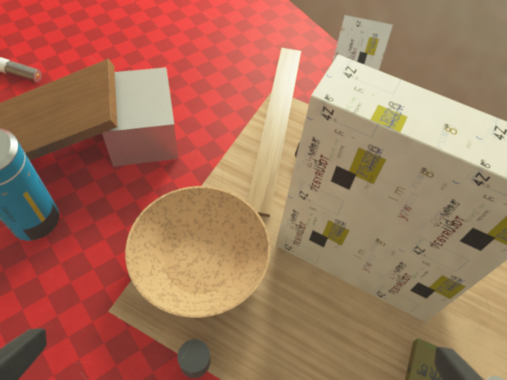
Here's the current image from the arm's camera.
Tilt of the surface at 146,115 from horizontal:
0 degrees
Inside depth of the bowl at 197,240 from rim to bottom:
0.036 meters
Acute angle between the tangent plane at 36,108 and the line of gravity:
69 degrees
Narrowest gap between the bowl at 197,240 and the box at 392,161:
0.013 meters
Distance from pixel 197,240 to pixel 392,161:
0.255 meters
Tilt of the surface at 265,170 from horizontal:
0 degrees
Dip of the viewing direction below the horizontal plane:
57 degrees
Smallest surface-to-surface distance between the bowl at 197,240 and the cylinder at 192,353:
0.020 meters
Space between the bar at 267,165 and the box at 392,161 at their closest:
0.022 meters
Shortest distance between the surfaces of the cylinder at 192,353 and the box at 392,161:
0.135 meters
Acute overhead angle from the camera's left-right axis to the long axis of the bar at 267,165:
80 degrees
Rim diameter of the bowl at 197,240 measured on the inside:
0.142 meters
